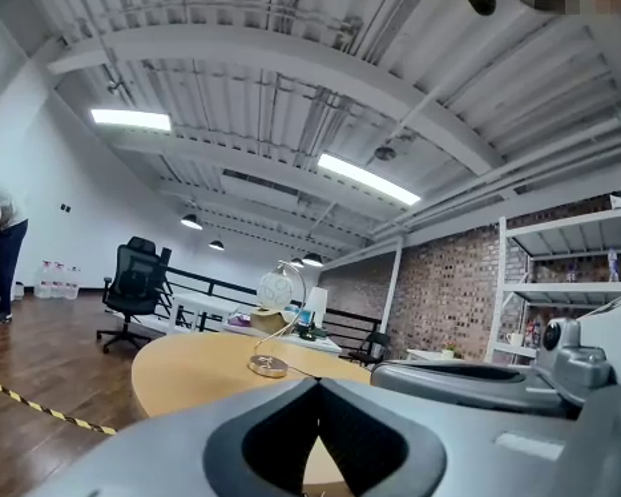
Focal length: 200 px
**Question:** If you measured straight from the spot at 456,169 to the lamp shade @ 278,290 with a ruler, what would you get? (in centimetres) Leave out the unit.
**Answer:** 269

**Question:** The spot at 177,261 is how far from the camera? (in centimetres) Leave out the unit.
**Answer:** 495

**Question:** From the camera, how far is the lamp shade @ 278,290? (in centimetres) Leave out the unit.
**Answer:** 66

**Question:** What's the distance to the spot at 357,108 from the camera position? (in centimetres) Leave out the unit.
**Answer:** 189

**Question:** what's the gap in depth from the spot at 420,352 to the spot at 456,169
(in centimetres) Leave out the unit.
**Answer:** 35

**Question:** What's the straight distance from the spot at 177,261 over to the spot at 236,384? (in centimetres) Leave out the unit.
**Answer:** 563

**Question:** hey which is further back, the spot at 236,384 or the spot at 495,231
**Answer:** spot at 495,231

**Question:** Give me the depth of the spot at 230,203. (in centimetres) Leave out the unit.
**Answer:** 473

